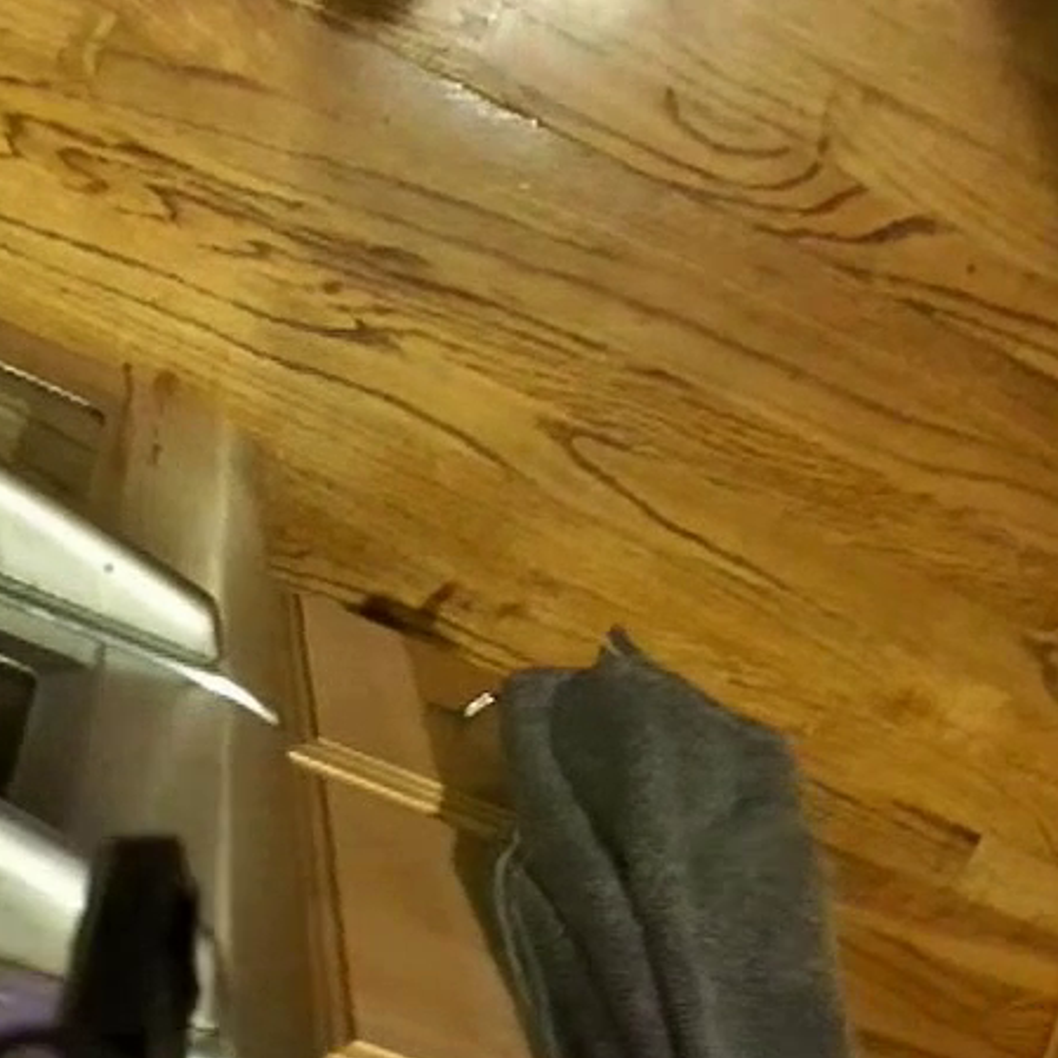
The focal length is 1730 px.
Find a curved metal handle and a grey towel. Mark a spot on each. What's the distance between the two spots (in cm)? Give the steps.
Curved metal handle: pixel (50, 547), depth ≈ 71.7 cm
Grey towel: pixel (658, 865), depth ≈ 75.9 cm
Difference in the image plane ≈ 29.2 cm
Depth difference = 75.9 - 71.7 = 4.2 cm
Total distance = √(difference in the image plane² + depth difference²) = √(29.2² + 4.2²) = 29.5 cm
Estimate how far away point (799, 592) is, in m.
1.33
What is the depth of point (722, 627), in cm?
133.5
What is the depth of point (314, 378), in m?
1.24
